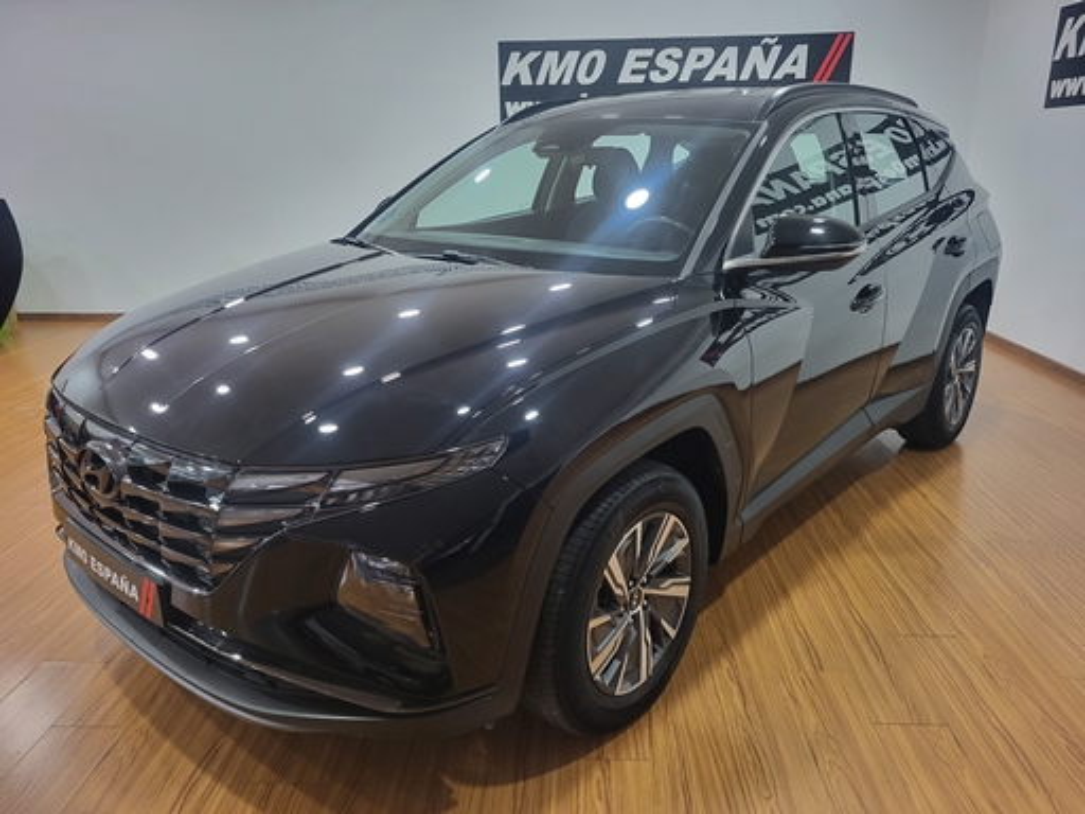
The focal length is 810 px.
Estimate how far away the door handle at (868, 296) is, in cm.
278.2
